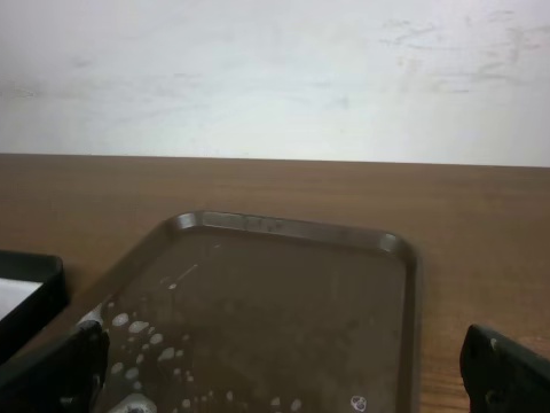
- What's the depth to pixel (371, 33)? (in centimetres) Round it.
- Its depth is about 53cm.
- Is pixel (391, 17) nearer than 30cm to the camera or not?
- nope
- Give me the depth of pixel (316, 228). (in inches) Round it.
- It's roughly 17in from the lens.
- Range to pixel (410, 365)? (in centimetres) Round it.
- About 27cm.
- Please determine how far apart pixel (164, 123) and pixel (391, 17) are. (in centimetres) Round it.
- I'd say 42cm.
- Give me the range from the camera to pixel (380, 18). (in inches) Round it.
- Estimated at 21in.
